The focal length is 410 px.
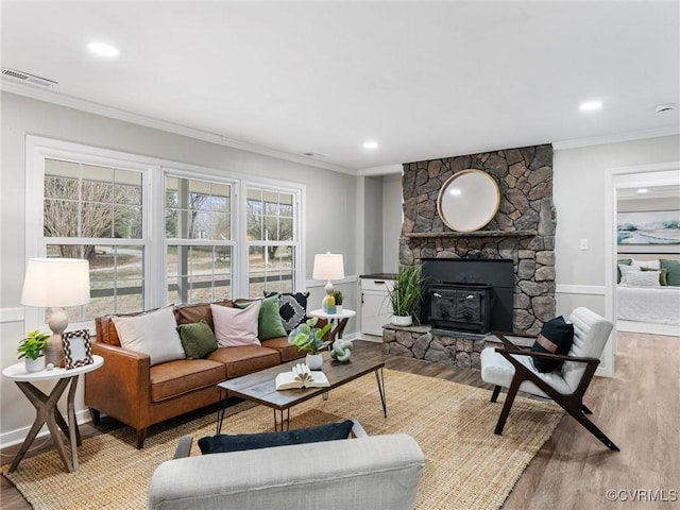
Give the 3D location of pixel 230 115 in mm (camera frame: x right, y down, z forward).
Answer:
(-970, -1233, 3646)

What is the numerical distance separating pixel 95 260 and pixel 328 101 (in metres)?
2.34

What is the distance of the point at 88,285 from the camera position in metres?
2.73

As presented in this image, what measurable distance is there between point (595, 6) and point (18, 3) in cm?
276

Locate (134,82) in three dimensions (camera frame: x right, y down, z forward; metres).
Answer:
(-1.44, -1.21, 2.90)

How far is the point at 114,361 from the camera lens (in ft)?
9.57

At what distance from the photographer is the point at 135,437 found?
2.94 metres

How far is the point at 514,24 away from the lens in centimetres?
215

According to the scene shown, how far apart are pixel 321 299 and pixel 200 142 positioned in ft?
8.34

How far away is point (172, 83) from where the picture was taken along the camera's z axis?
292 centimetres

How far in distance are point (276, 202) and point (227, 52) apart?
2.73 m

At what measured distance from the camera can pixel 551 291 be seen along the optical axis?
461 centimetres

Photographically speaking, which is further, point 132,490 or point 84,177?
point 84,177

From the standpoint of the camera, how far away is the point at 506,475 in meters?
2.42

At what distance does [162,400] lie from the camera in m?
2.85

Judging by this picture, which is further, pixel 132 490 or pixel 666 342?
pixel 666 342

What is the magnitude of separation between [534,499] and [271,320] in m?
2.65

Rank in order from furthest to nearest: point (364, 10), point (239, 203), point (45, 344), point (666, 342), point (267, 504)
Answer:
1. point (666, 342)
2. point (239, 203)
3. point (45, 344)
4. point (364, 10)
5. point (267, 504)

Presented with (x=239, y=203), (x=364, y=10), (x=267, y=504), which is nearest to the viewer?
(x=267, y=504)

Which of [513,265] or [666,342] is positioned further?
[666,342]

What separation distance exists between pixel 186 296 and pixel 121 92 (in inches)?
76.6

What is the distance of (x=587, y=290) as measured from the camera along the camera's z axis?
176 inches

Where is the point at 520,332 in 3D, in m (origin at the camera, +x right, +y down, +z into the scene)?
(2.06, 0.88, 4.73)
